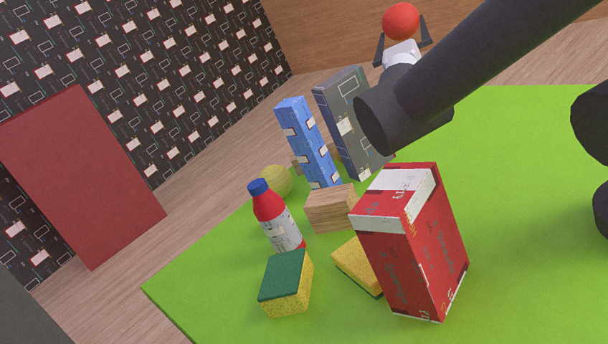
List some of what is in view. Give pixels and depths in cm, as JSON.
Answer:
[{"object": "ball", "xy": [277, 179], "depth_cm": 89.1}, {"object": "box", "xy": [411, 239], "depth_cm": 47.9}, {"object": "sponge", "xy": [286, 284], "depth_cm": 63.5}, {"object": "block", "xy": [330, 208], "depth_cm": 73.6}]

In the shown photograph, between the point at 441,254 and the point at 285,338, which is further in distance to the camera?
the point at 285,338

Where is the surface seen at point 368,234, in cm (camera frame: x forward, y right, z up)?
(50.4, 6.8, -6.6)

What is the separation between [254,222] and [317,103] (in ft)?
0.835

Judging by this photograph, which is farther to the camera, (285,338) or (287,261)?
(287,261)

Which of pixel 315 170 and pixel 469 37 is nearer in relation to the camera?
pixel 469 37

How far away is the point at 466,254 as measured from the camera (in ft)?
1.899

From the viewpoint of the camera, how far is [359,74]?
2.640 feet

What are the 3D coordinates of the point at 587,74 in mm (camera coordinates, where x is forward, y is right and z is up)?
(2490, 1479, 507)

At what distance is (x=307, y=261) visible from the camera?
0.686m

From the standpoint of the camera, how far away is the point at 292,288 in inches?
24.51

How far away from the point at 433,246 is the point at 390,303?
94mm

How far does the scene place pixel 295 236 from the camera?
73.8 centimetres

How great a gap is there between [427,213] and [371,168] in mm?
358

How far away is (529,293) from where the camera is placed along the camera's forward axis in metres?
0.516

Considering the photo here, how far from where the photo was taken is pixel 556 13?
0.403 meters

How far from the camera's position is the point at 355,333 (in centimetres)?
56.9

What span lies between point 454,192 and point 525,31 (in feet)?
1.096
